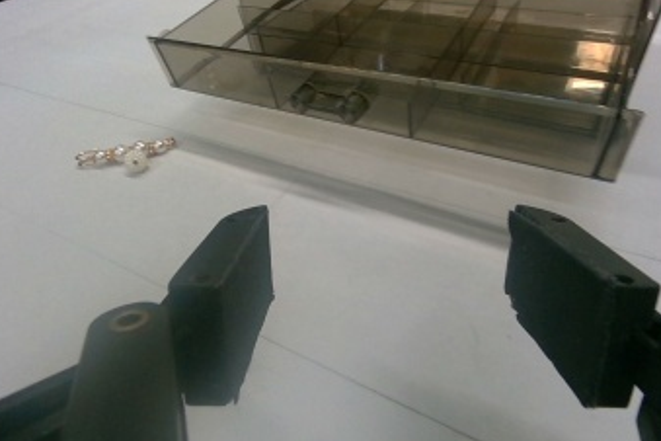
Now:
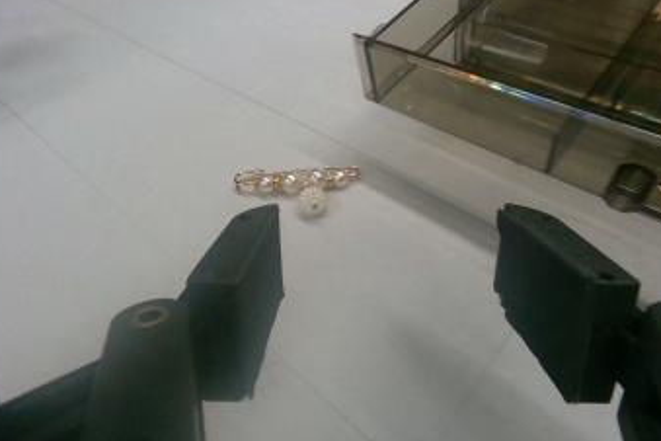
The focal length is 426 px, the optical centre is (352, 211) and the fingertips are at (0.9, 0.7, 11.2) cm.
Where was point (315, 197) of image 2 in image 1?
[135, 156]
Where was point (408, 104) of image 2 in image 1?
[211, 84]
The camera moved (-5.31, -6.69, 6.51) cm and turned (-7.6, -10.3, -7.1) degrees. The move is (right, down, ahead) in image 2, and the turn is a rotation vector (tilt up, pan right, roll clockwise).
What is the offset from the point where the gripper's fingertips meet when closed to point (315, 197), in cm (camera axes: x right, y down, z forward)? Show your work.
In image 1: (135, 156)
Lens distortion: small
Without the rotation = (135, 156) rotated by (7.6, 10.3, 7.1) degrees = (231, 82)
Shift in y = 82 - 197 = -115 px
Pixels from centre = 82 - 211 = -129 px
Depth = (focal length * move down - pixels from centre * move ahead) / shift = (426 * (-6.69) - (-129) * 6.51) / (-115) = (-2849.94 - (-839.79)) / (-115) = -2010.15 / (-115) = 17.5 cm
Right of the camera = (x - centre x) * depth / focal length = (315 - 352) * 17.5 / 426 = -1.5 cm
Down from the camera = (y - centre y) * depth / focal length = (197 - 211) * 17.5 / 426 = -0.6 cm
Offset = (right, down, depth) - fingertips = (-1.5, -0.6, 17.5) - (0.9, 0.7, 11.2) = (-2.4, -1.3, 6.3) cm
Is that point where the fingertips would close? no
